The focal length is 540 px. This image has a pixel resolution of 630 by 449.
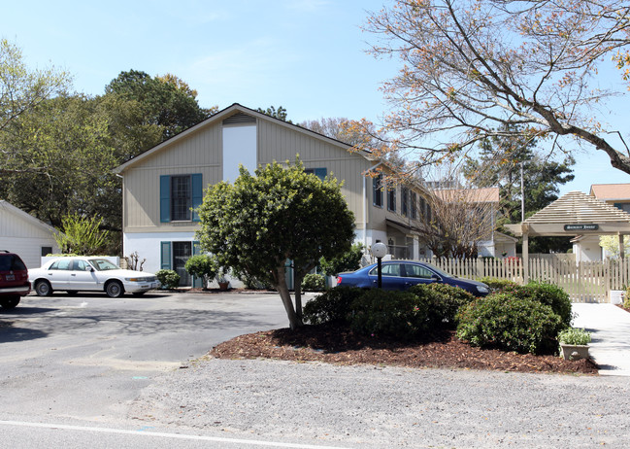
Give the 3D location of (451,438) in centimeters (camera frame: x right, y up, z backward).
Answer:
(133, -208, -523)

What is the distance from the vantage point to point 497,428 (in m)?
5.48

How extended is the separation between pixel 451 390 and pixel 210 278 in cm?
1774

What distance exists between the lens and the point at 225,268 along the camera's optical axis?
10609 millimetres

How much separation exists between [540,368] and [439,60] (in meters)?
7.14

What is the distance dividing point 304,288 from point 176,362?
13.0 meters

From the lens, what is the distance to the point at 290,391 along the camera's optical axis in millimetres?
6930

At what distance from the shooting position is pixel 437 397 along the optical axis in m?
6.55

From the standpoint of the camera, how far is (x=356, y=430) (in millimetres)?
5488

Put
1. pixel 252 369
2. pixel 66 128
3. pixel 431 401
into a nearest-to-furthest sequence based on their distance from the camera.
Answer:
pixel 431 401, pixel 252 369, pixel 66 128

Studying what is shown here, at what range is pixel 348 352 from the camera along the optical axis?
9164 mm

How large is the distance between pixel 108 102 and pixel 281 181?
29532 millimetres

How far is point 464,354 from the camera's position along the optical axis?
8.78m

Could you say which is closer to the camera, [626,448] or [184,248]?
[626,448]

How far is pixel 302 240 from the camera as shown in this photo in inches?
395

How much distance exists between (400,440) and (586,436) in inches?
71.3

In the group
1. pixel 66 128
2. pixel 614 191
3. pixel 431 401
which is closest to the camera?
pixel 431 401

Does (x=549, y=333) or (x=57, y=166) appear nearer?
(x=549, y=333)

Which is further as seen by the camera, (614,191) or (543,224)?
(614,191)

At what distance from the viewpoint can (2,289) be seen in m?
15.5

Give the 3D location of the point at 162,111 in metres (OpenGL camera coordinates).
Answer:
(-11.83, 8.78, -41.75)

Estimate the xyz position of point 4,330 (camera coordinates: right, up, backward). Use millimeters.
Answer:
(-7155, -2448, -12391)

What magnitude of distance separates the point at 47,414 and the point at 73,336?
19.7ft
